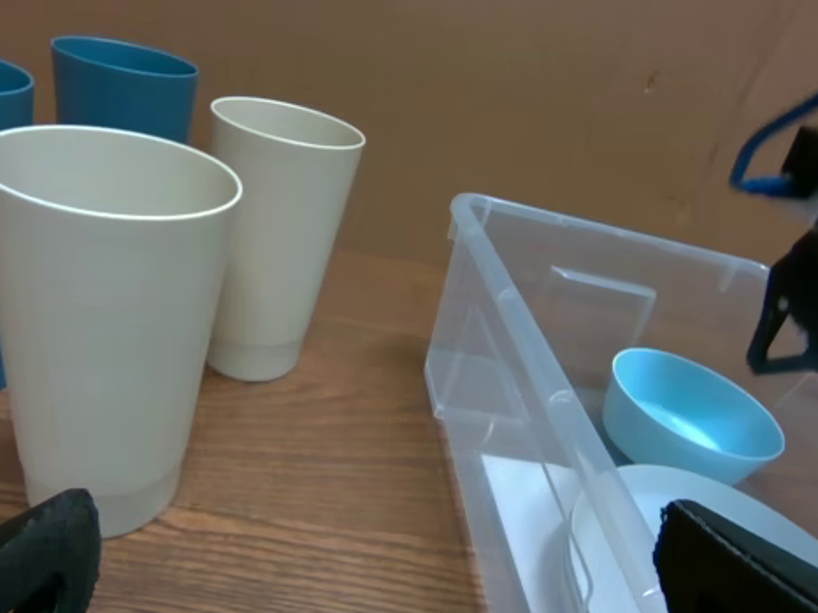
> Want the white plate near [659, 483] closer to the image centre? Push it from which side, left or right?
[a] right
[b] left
a
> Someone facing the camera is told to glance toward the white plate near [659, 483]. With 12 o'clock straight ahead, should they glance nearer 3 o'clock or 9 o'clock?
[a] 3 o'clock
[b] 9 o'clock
b
